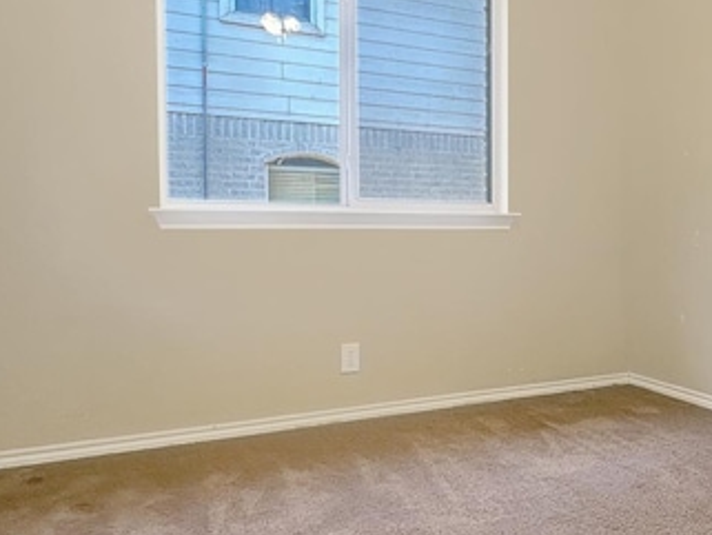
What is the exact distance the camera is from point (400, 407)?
2.81m

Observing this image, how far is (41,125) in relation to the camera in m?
2.25

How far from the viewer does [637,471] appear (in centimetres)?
212

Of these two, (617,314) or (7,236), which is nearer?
(7,236)

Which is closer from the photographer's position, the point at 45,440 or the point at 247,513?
the point at 247,513

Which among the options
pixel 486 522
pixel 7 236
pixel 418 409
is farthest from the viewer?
pixel 418 409

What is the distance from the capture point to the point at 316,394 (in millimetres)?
2686

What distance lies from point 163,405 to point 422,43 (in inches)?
72.0

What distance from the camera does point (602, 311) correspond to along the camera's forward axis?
3.12m

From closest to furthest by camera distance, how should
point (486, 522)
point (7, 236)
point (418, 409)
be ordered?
point (486, 522) → point (7, 236) → point (418, 409)

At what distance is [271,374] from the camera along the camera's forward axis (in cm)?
262

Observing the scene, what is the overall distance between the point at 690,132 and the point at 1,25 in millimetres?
2757

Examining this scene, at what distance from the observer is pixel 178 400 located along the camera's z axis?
8.30 feet

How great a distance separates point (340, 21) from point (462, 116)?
2.38 ft

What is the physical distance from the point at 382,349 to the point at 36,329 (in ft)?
4.11

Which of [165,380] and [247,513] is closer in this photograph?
[247,513]

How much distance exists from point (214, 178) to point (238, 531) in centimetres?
128

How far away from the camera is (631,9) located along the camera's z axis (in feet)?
9.59

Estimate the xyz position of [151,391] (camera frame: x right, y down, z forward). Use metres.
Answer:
(-0.71, 0.42, 2.49)

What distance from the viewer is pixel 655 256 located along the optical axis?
115 inches

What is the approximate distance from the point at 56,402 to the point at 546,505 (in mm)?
1655

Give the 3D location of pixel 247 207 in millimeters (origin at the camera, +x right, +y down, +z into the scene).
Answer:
(-407, -252, 2545)

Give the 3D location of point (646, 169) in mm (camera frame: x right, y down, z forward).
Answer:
(1457, -486, 2918)
